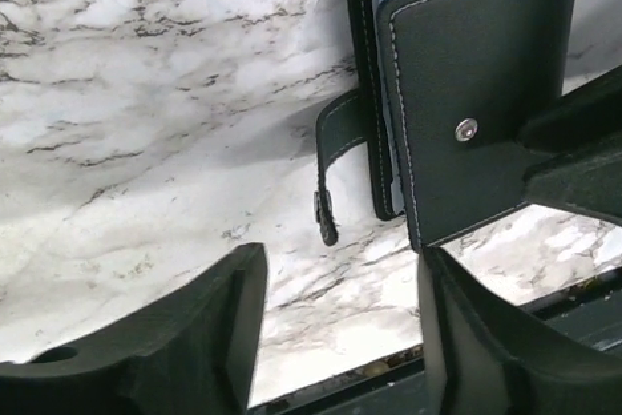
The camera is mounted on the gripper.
**Say the depth of the card holder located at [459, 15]. I need it in meters.**
0.149 metres

**Is the card holder located at the right of the gripper, in this picture? Reply YES or NO.**
YES

